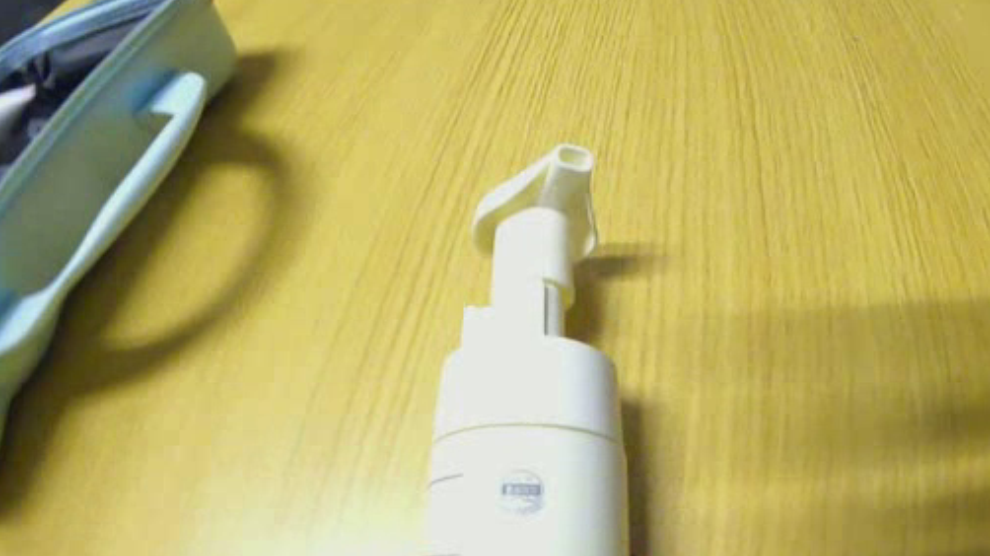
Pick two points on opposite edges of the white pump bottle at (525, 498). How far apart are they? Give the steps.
Real span ≈ 4.3 cm
Endpoints: (426, 497), (627, 500)
Apparent span = √((627 − 426)² + (500 − 497)²) = 201 px
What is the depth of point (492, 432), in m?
0.132
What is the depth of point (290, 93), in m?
0.304
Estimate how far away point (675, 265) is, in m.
0.203
